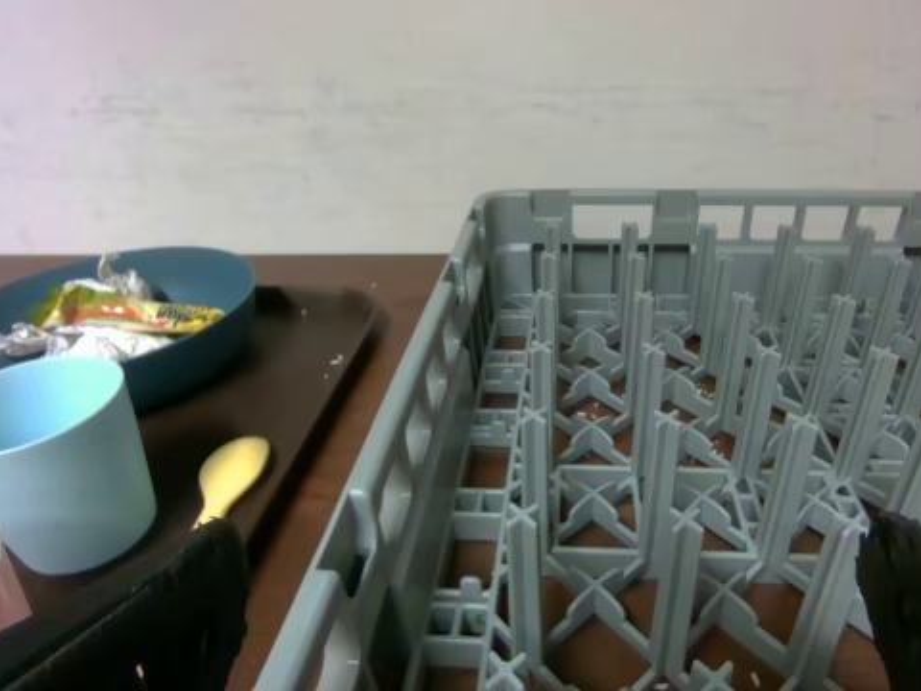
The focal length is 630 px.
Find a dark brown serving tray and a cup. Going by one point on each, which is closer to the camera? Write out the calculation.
Dark brown serving tray: at (271, 400), depth ≈ 41.0 cm
Cup: at (54, 404), depth ≈ 30.1 cm
Comparison: 30.1 < 41.0
Closer: cup
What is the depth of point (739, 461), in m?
0.318
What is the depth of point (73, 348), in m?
0.408
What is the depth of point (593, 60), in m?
0.520
